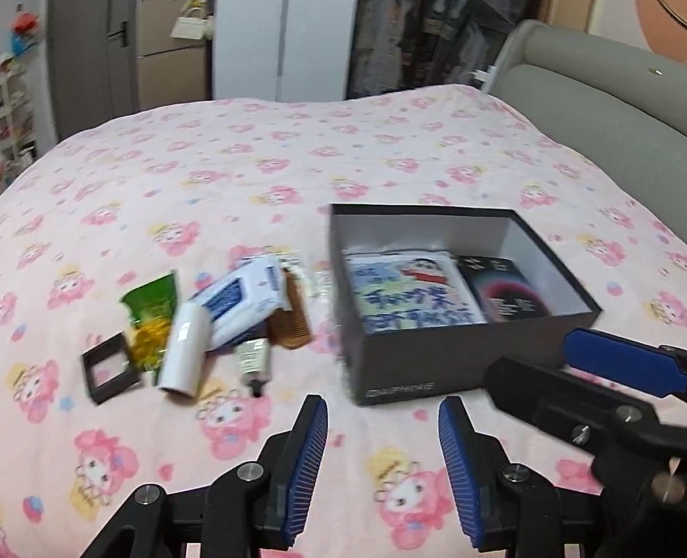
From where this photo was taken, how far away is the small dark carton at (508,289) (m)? Maybe 0.451 m.
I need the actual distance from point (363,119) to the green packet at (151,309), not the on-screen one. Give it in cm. roughly 98.3 cm
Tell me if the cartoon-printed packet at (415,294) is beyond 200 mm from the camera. Yes
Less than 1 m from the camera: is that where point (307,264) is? Yes
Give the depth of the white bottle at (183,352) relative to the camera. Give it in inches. 13.4 in from the camera.
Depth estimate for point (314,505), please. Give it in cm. That's 26.4 cm.
